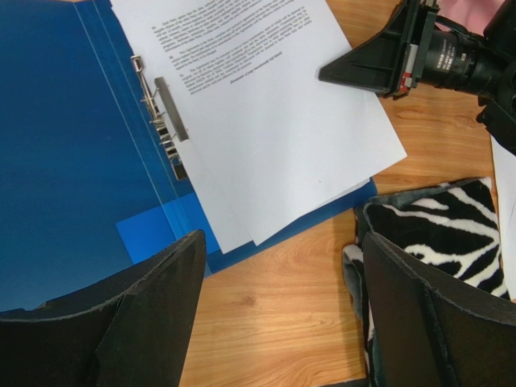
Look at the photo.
Q1. Relative to where the hand is now, is the zebra cloth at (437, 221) left or right?
A1. Right.

Q2. How far off are the gripper fingertips from the paper at (294, 137)?
A2. Approx. 29.4 cm.

Q3. Robot, how far forward along the approach axis is the zebra cloth from your fingertips?
A3. Approx. 18.5 cm.

